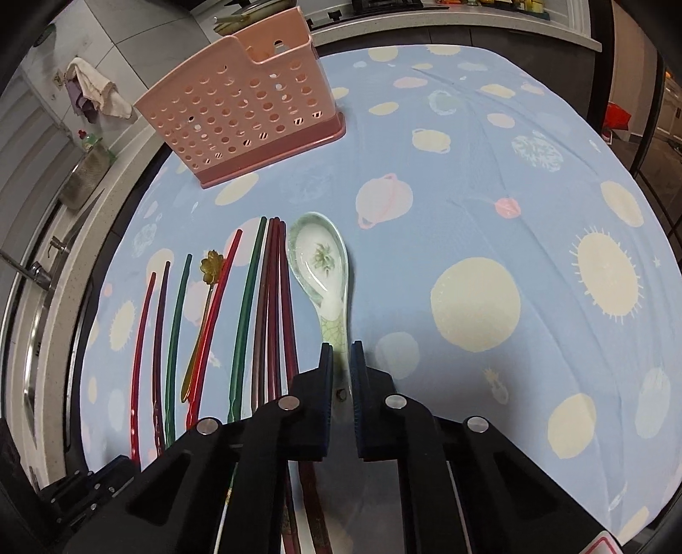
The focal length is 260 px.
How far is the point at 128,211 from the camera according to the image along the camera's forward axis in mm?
372

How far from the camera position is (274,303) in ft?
0.539

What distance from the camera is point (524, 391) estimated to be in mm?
100

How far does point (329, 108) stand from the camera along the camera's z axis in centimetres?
20.8

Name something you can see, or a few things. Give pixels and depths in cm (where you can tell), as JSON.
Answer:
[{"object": "rag", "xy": [98, 89]}, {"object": "pink perforated utensil holder", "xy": [242, 106], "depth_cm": 18.7}, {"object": "white ceramic spoon", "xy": [320, 260], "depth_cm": 15.7}]

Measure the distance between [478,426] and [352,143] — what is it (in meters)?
0.235

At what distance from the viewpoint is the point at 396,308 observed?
0.463 feet

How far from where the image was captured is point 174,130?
0.195 meters

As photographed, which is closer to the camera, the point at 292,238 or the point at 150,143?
the point at 292,238

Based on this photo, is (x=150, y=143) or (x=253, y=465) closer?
(x=253, y=465)

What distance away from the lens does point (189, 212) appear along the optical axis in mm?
257

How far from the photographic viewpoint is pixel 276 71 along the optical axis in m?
0.161

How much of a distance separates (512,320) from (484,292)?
0.072 ft

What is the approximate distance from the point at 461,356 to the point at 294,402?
85 mm

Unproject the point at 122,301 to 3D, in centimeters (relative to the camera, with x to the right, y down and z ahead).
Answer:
(-26.7, 1.8, 23.6)

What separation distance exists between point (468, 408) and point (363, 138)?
0.230 metres

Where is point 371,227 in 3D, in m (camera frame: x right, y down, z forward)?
(0.019, -0.038, 0.169)

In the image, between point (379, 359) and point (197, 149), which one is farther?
point (197, 149)
